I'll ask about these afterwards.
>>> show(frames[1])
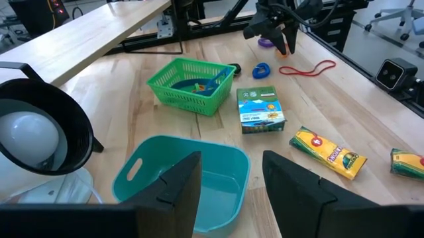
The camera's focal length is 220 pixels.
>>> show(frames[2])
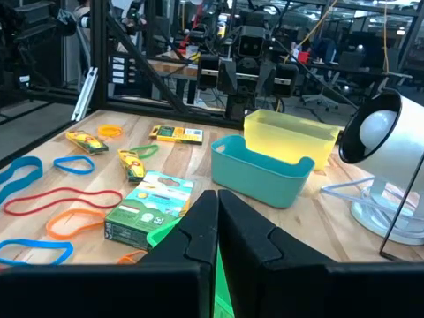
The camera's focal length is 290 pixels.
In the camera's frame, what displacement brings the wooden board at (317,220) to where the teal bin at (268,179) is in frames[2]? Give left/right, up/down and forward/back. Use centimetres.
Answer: 7.0 to the left, 5.9 up, 0.1 forward
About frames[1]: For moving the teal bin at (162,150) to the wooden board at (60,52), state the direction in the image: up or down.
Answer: up
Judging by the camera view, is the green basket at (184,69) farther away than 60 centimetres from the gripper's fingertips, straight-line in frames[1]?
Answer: no
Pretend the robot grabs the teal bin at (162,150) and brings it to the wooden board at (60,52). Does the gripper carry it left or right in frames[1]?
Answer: left
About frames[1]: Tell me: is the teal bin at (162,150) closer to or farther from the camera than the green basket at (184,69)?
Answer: closer
